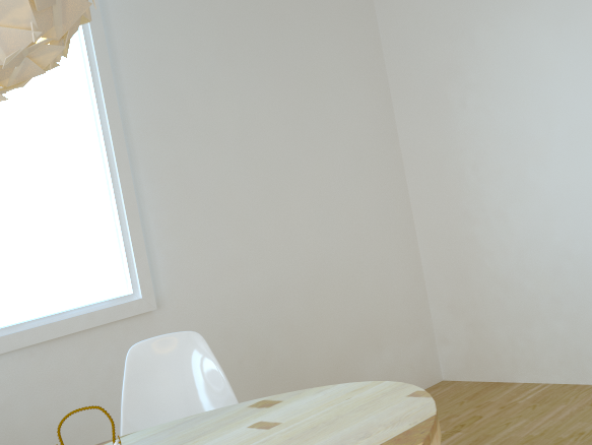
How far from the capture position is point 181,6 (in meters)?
4.32

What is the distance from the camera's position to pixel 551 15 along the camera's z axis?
446 cm

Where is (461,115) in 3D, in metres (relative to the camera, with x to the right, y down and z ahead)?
(0.93, -0.60, 4.97)

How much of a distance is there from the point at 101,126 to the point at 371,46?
6.30 feet

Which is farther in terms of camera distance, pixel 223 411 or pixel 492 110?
pixel 492 110

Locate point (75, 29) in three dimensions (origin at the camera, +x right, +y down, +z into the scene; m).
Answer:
(-0.45, -0.39, 1.87)

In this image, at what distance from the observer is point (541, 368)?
4867mm

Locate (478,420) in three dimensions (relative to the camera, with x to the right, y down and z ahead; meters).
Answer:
(0.91, 0.99, 4.47)

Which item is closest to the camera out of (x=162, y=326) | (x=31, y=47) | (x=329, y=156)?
(x=31, y=47)

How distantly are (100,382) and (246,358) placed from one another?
785 mm

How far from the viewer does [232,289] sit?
437cm

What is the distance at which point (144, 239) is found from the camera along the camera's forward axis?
4.07m

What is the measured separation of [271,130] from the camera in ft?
15.2

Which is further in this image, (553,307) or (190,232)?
(553,307)

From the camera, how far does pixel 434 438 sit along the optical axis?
6.81 ft

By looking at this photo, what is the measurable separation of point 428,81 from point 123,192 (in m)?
2.00

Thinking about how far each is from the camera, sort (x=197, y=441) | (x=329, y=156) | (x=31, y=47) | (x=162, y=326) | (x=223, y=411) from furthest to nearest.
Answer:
(x=329, y=156), (x=162, y=326), (x=223, y=411), (x=197, y=441), (x=31, y=47)

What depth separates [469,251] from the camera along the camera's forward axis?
5.09m

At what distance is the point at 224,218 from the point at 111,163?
2.19ft

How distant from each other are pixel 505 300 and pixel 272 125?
1.62 metres

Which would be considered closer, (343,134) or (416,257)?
(343,134)

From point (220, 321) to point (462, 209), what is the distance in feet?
5.25

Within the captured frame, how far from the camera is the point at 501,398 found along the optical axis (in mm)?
4759
